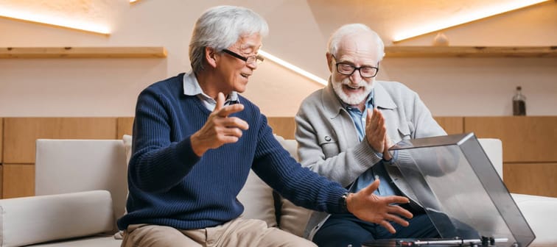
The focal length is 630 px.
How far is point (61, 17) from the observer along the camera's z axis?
4906mm

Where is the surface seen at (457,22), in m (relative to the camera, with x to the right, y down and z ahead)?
(1.40, -0.79, 4.94)

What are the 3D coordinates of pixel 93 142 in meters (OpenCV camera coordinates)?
(-0.76, 0.08, 2.61)

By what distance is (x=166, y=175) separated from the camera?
156 cm

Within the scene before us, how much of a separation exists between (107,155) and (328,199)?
110 centimetres

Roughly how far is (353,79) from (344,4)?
280 centimetres

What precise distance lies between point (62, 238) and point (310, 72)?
290 cm

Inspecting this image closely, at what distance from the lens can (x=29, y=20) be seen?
4.88 m

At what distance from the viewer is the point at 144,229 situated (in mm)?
1750

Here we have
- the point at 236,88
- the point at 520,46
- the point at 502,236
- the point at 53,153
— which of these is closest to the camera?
the point at 502,236

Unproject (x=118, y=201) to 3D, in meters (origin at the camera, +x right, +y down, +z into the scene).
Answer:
(-0.66, 0.32, 2.61)

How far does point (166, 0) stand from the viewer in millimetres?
4902

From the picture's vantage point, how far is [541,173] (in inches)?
179

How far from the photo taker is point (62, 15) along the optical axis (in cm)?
491

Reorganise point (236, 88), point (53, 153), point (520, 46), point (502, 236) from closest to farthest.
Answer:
point (502, 236), point (236, 88), point (53, 153), point (520, 46)

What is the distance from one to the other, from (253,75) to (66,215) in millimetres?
2720

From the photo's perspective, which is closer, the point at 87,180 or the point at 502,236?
the point at 502,236

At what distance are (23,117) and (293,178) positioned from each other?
3089mm

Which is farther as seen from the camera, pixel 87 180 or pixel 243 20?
pixel 87 180

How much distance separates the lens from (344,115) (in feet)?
7.62

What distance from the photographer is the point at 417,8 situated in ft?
16.3

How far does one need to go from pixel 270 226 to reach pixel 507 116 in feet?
8.82

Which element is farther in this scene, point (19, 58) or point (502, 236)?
point (19, 58)
